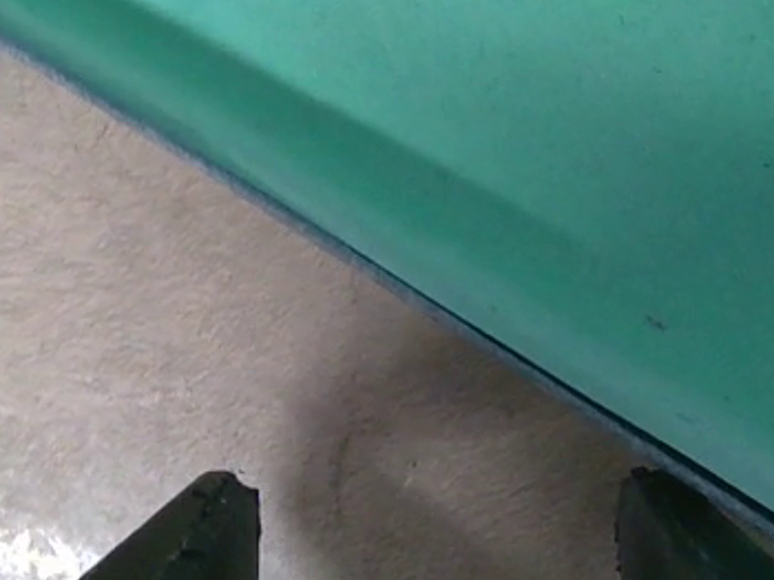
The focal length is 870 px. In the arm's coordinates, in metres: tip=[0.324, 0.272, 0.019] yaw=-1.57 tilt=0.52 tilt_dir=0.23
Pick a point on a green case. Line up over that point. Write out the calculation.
Green case: pixel (691, 34)
Where the gripper would land: (448, 507)
Error right in the image ≈ 0.028 m
Error up in the image ≈ 0.054 m
Image right, in the arm's axes = (cos(yaw), sin(yaw)) = (cos(-1.57), sin(-1.57)) = (0.001, -1.000)
Image up, in the arm's axes = (-sin(yaw), cos(yaw)) = (1.000, 0.001)
Move = error right * image right + error up * image up = 0.028 * (0.001, -1.000) + 0.054 * (1.000, 0.001) = (0.054, -0.028) m
New position = tip + move = (0.324, 0.272) + (0.054, -0.028) = (0.378, 0.244) m
Distance to move = sqrt(0.054^2 + (-0.028)^2) = 0.061 m
Lined up before the move (within 0.02 m)? 0.061 >= 0.02, so no
